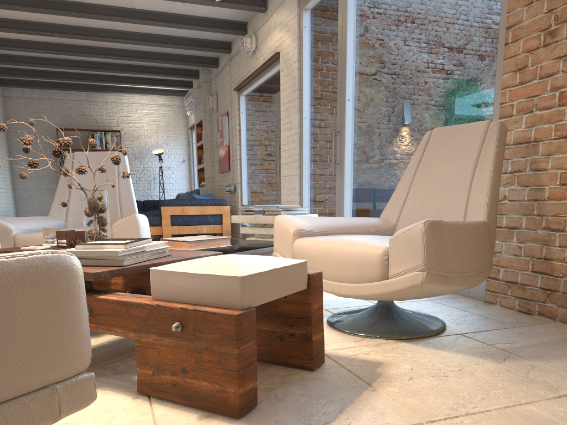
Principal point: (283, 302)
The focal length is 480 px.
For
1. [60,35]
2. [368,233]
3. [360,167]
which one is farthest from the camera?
[60,35]

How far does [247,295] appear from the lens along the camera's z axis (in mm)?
1353

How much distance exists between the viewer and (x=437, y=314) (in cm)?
260

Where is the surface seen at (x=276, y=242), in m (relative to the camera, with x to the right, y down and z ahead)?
(-0.04, -0.31, 2.50)

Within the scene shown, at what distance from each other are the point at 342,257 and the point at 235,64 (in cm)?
644

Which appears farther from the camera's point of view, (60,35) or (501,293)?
(60,35)

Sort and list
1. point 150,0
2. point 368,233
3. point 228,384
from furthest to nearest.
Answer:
point 150,0, point 368,233, point 228,384

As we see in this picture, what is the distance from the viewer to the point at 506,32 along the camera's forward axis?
2556 millimetres

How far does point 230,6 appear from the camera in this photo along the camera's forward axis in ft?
19.1

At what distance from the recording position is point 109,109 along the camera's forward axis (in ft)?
36.1

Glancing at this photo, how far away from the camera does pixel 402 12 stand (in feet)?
11.6

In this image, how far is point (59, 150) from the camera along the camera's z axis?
6.84 feet

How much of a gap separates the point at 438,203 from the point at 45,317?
2089 millimetres

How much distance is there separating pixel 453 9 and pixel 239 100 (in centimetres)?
495

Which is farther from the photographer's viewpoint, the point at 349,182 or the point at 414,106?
the point at 349,182

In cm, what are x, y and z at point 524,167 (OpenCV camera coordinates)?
(126, -70, 252)

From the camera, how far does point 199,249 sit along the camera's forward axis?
2.68 meters

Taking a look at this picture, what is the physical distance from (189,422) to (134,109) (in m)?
11.4

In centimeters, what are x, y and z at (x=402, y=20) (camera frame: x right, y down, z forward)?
(88, -207, 355)

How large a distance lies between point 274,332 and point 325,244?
1.91 ft

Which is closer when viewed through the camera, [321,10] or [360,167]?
[360,167]

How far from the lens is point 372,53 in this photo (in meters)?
3.96

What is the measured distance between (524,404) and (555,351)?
62 centimetres
